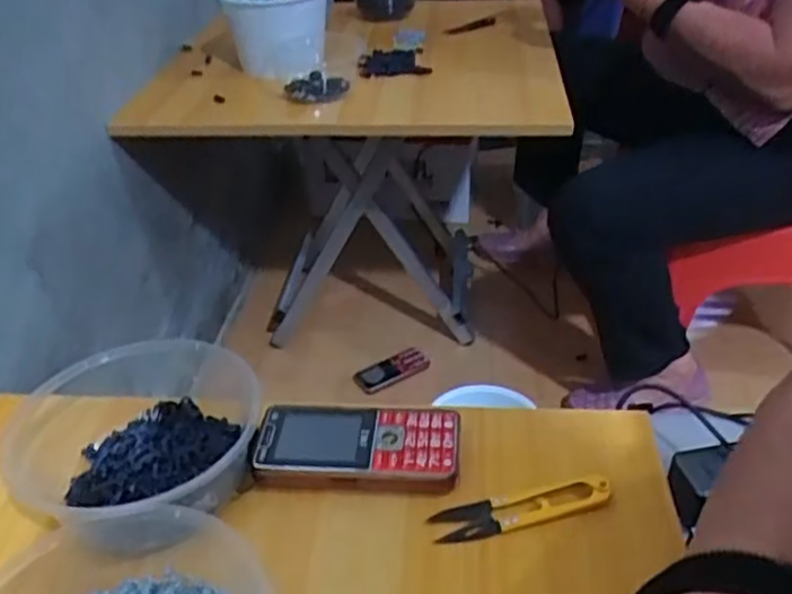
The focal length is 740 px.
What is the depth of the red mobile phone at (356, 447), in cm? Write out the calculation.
Edges: (254, 447), (459, 452)
True size across the view ≈ 12.9 cm
Apparent size = √((459 − 254)² + (452 − 447)²) = 205 px
Depth = focal length × true size ÷ apparent size = 740 × 12.9 ÷ 205 = 46.6 cm
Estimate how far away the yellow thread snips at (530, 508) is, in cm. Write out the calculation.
Edges: (428, 523), (606, 478)
True size across the view ≈ 10.7 cm
Apparent size = √((606 − 428)² + (523 − 478)²) = 184 px
Depth = focal length × true size ÷ apparent size = 740 × 10.7 ÷ 184 = 43.0 cm
